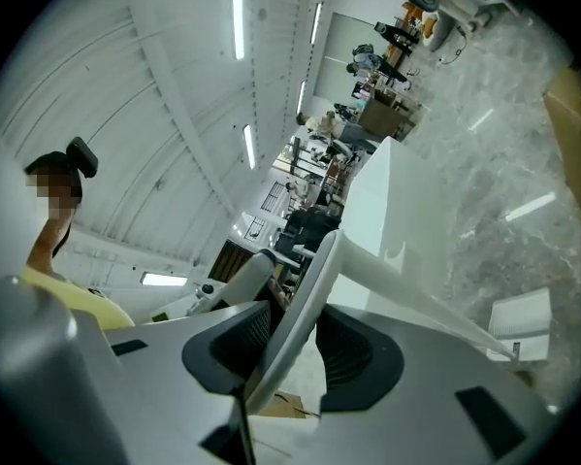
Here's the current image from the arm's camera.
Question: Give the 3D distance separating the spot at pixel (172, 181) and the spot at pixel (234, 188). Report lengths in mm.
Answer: 1927

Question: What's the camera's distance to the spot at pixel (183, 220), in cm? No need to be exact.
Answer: 237

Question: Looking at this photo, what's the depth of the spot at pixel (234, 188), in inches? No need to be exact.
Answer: 143

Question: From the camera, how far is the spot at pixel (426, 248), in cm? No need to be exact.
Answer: 62

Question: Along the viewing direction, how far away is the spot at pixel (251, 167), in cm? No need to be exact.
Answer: 334

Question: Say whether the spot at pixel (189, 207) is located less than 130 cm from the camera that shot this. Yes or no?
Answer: no

